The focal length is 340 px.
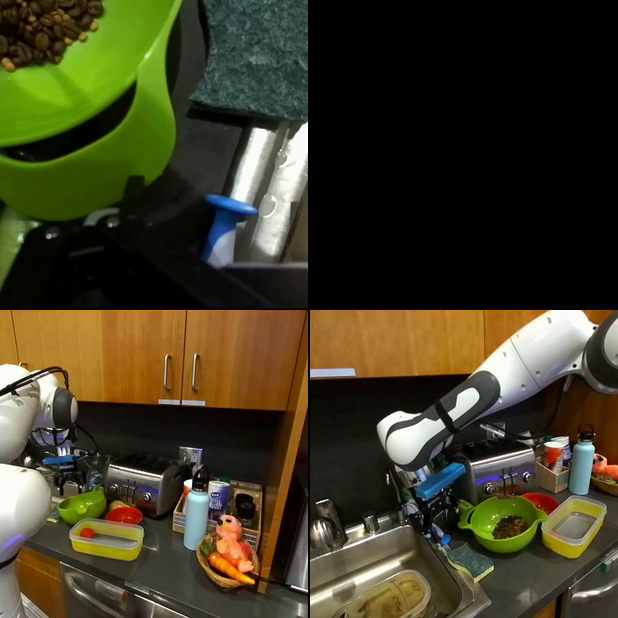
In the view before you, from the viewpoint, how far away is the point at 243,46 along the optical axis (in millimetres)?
185

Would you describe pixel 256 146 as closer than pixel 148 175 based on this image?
No

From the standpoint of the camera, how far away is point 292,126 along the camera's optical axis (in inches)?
7.75

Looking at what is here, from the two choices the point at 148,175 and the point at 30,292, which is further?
the point at 148,175

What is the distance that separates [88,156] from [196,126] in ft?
0.282

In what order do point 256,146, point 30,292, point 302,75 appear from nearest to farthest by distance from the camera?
point 30,292, point 302,75, point 256,146

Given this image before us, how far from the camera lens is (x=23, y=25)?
0.694 feet

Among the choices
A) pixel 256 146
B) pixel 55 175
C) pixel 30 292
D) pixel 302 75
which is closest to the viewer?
pixel 30 292

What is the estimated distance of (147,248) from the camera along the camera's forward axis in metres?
0.094

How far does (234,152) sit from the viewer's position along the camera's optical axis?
8.12 inches

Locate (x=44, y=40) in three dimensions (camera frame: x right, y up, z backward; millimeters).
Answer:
(-65, 68, -208)

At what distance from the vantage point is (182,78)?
8.34 inches

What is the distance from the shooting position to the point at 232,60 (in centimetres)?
18.7

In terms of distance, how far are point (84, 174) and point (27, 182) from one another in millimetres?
24

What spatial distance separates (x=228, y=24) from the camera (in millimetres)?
187

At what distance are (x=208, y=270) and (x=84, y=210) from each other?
9.0cm

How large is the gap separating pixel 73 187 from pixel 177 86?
9.6 cm

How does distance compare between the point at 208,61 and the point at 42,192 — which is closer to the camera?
the point at 42,192

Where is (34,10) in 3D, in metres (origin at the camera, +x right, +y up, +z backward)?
(-0.071, 0.086, -0.210)

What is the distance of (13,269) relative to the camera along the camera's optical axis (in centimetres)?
9.4

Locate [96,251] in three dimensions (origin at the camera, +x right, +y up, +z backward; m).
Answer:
(-0.019, -0.032, -0.112)

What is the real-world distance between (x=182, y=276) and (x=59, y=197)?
88mm
